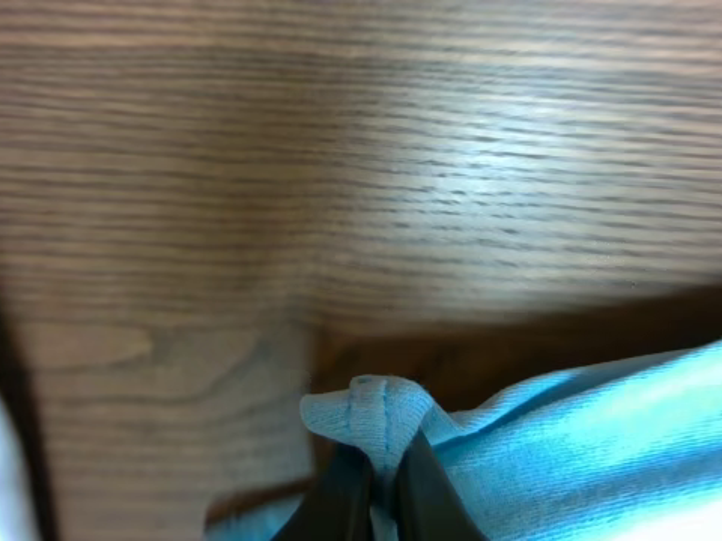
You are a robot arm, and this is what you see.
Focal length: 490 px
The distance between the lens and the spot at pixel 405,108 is 15cm.
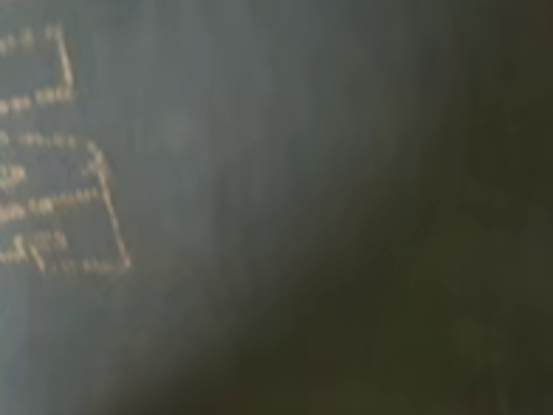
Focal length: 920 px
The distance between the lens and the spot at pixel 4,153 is 7cm.
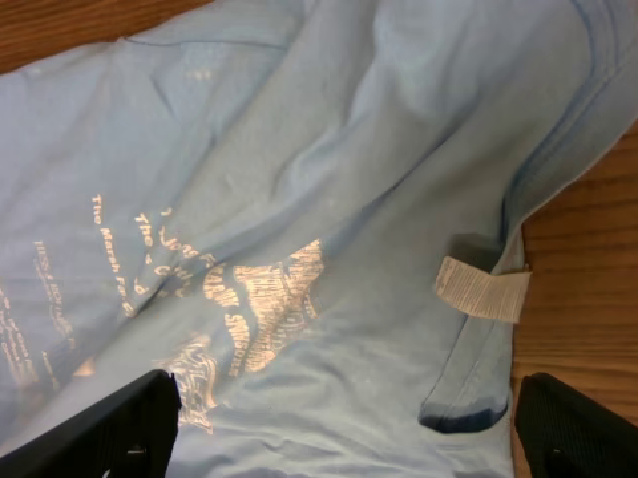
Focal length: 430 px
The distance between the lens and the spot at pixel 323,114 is 21cm.
